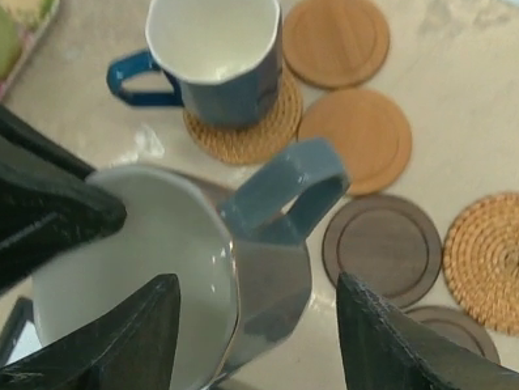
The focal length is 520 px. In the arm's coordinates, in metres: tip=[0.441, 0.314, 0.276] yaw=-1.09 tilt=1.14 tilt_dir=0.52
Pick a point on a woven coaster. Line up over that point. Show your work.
Woven coaster: pixel (517, 255)
Spot straight below the gripper: (263, 294)
Error right in the picture ≈ 0.172 m
Error up in the picture ≈ 0.055 m
Picture right, in the arm's axes = (cos(yaw), sin(yaw)) = (cos(-1.09), sin(-1.09)) = (0.462, -0.887)
Picture up, in the arm's axes = (-sin(yaw), cos(yaw)) = (0.887, 0.462)
Move = error right × picture right + error up × picture up = 0.172 × (0.462, -0.887) + 0.055 × (0.887, 0.462) = (0.128, -0.127) m
Target = tip + move = (0.441, 0.314) + (0.128, -0.127) = (0.569, 0.187) m
Distance to move = √(0.128² + (-0.127)²) = 0.180 m
Already lined up (within 0.02 m)? 0.180 ≥ 0.02, so no
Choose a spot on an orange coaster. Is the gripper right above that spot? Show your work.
Orange coaster: pixel (365, 124)
Spot straight below the gripper: (263, 294)
Error right in the picture ≈ 0.063 m
Error up in the picture ≈ 0.162 m
Picture right, in the arm's axes = (cos(yaw), sin(yaw)) = (cos(-1.09), sin(-1.09)) = (0.462, -0.887)
Picture up, in the arm's axes = (-sin(yaw), cos(yaw)) = (0.887, 0.462)
Move = error right × picture right + error up × picture up = 0.063 × (0.462, -0.887) + 0.162 × (0.887, 0.462) = (0.173, 0.019) m
Target = tip + move = (0.441, 0.314) + (0.173, 0.019) = (0.614, 0.333) m
Distance to move = √(0.173² + 0.019²) = 0.174 m
Lined up (within 0.02 m)? 0.174 ≥ 0.02, so no
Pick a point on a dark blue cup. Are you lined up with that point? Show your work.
Dark blue cup: pixel (215, 18)
Spot straight below the gripper: (263, 294)
Error right in the picture ≈ -0.043 m
Error up in the picture ≈ 0.203 m
Picture right, in the arm's axes = (cos(yaw), sin(yaw)) = (cos(-1.09), sin(-1.09)) = (0.462, -0.887)
Picture up, in the arm's axes = (-sin(yaw), cos(yaw)) = (0.887, 0.462)
Move = error right × picture right + error up × picture up = -0.043 × (0.462, -0.887) + 0.203 × (0.887, 0.462) = (0.160, 0.132) m
Target = tip + move = (0.441, 0.314) + (0.160, 0.132) = (0.601, 0.446) m
Distance to move = √(0.160² + 0.132²) = 0.207 m
Lined up (within 0.02 m)? 0.207 ≥ 0.02, so no
